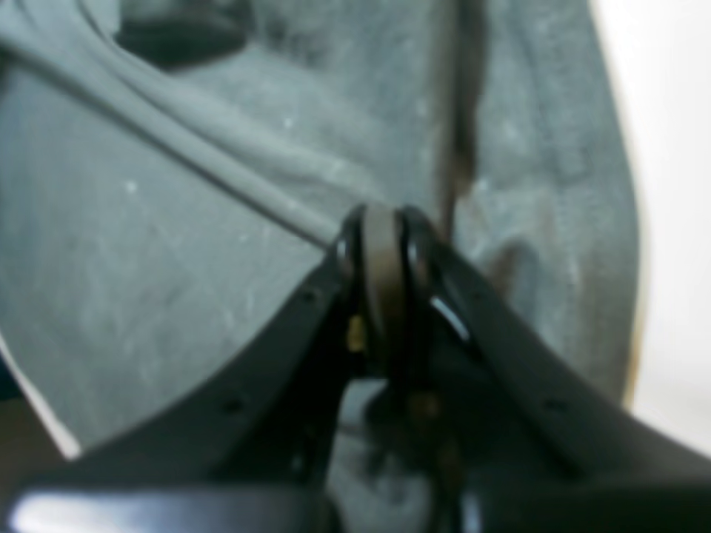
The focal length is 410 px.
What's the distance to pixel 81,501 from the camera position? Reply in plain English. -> The camera is separated from pixel 81,501 by 4.0 cm.
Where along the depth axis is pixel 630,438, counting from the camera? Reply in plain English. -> Pixel 630,438 has a depth from the camera of 4.9 cm.
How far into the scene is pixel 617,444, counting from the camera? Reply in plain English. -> Relative to the camera, pixel 617,444 sits at a depth of 4.8 cm.
